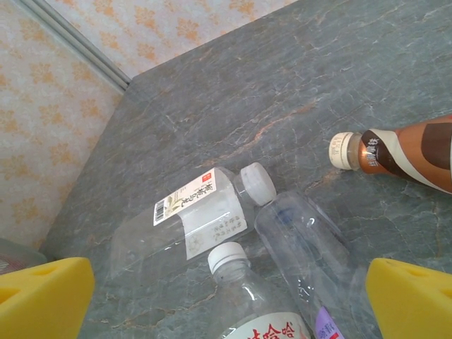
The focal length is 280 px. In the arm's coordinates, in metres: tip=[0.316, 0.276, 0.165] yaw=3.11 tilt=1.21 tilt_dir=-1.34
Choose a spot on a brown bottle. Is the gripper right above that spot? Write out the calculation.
Brown bottle: pixel (409, 152)
Spot straight below the gripper: (326, 316)
Gap right in the image ≈ 0.075 m
Gap up in the image ≈ 0.092 m
Image right, in the arm's axes = (cos(yaw), sin(yaw)) = (cos(3.11), sin(3.11)) = (-1.000, 0.032)
Image up, in the arm's axes = (-sin(yaw), cos(yaw)) = (-0.032, -1.000)
Move = gap right × image right + gap up × image up = 0.075 × (-1.000, 0.032) + 0.092 × (-0.032, -1.000) = (-0.078, -0.090) m
New position = tip + move = (0.316, 0.276) + (-0.078, -0.090) = (0.238, 0.186) m
Length of the move = √((-0.078)² + (-0.090)²) = 0.119 m
Lined up (within 0.02 m)? 0.119 ≥ 0.02, so no
